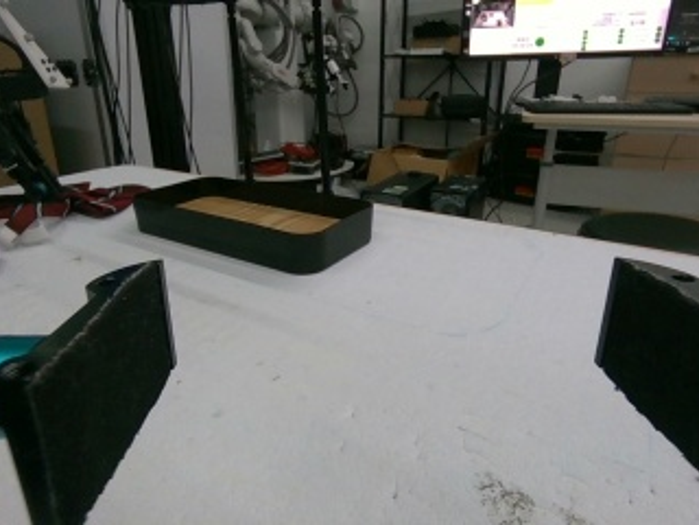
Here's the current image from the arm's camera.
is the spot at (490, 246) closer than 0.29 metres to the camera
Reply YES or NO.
NO
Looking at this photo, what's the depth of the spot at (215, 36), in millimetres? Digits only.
1897
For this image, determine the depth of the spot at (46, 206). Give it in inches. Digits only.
17.0
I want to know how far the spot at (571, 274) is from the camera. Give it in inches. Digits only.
12.8
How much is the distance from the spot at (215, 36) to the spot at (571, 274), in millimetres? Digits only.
1952
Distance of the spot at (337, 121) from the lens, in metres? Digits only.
3.347
